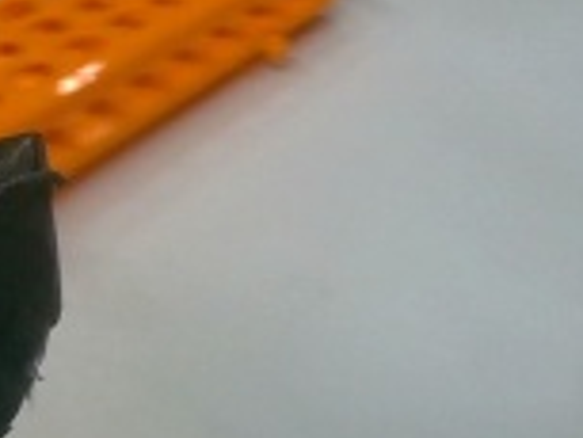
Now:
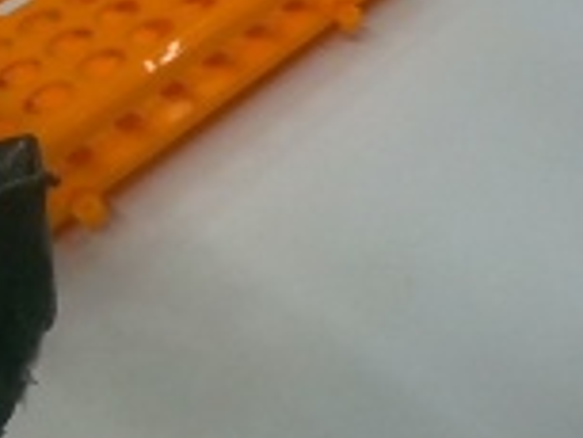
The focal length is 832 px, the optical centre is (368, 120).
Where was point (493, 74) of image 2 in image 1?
[412, 105]
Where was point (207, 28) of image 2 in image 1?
[136, 49]
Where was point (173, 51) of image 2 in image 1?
[101, 69]
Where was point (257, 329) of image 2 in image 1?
[175, 339]
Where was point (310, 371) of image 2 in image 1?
[227, 379]
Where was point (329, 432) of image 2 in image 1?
[245, 437]
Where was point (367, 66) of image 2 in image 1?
[292, 94]
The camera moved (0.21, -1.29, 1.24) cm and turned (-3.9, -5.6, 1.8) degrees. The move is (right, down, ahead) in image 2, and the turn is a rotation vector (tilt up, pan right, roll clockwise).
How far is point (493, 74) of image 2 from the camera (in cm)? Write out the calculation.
In image 1: (412, 105)
Lens distortion: small
Without the rotation = (412, 105) rotated by (3.9, 5.6, -1.8) degrees = (493, 45)
Disparity in y = 45 - 74 = -29 px
Pixels from centre = 45 - 120 = -75 px
Depth = (focal length * move down - pixels from centre * move ahead) / disparity = (832 * (-1.29) - (-75) * 1.24) / (-29) = (-1073.28 - (-93)) / (-29) = -980.28 / (-29) = 33.8 cm
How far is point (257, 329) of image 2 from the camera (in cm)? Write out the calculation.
In image 1: (175, 339)
Lens distortion: small
Without the rotation = (175, 339) rotated by (3.9, 5.6, -1.8) degrees = (267, 281)
Disparity in y = 281 - 329 = -48 px
Pixels from centre = 281 - 120 = 161 px
Depth = (focal length * move down - pixels from centre * move ahead) / disparity = (832 * (-1.29) - 161 * 1.24) / (-48) = (-1073.28 - 199.64) / (-48) = -1272.92 / (-48) = 26.5 cm
